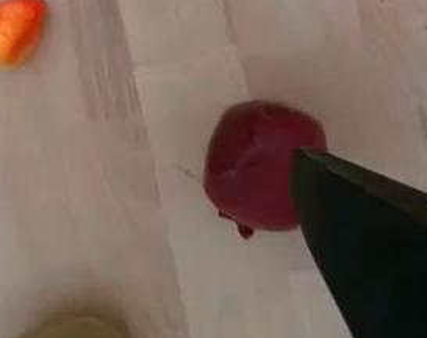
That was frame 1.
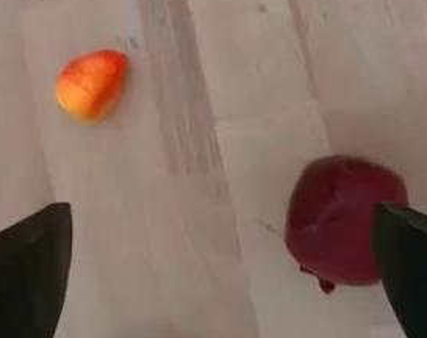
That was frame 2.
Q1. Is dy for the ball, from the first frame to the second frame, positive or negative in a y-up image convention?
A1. Negative

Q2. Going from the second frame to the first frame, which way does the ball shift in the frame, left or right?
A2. Left

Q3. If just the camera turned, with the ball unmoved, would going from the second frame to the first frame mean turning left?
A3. No

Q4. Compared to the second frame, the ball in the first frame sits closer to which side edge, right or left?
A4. Left

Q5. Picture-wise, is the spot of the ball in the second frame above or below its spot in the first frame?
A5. Below

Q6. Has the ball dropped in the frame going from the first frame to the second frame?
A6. Yes

